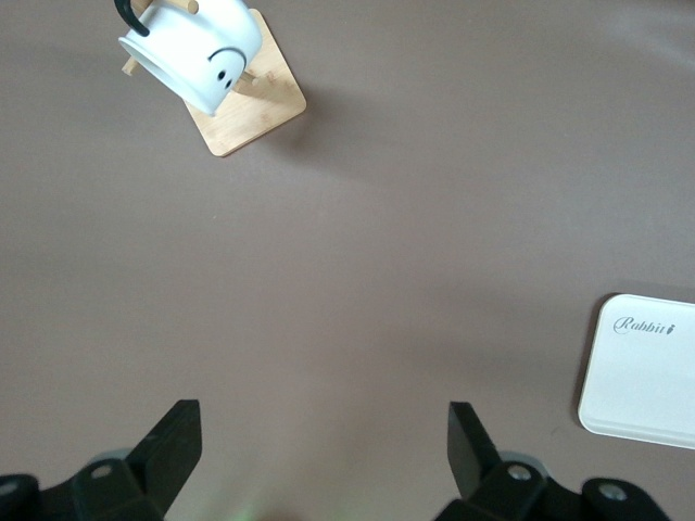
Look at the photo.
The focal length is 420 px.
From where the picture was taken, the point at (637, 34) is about 59 centimeters away.
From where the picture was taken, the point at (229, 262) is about 65 centimeters away.
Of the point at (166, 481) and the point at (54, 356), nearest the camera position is the point at (166, 481).
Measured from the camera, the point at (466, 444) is 13 centimeters away.
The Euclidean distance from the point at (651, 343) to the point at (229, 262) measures 65 centimeters.
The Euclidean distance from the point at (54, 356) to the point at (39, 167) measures 30 centimeters.
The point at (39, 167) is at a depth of 65 centimeters.
